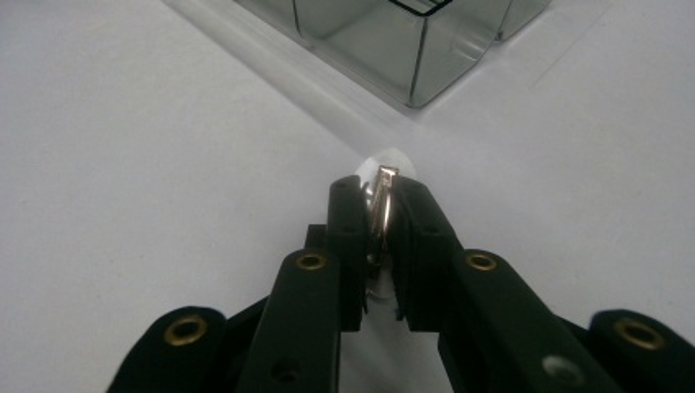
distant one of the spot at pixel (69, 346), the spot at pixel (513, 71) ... the spot at pixel (513, 71)
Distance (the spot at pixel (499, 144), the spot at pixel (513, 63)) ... 49 mm
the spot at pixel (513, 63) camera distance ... 155 mm
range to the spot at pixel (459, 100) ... 144 mm
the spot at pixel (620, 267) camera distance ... 107 mm
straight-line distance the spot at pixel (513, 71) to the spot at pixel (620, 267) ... 89 mm
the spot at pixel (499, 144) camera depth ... 132 mm
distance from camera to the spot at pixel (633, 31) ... 166 mm
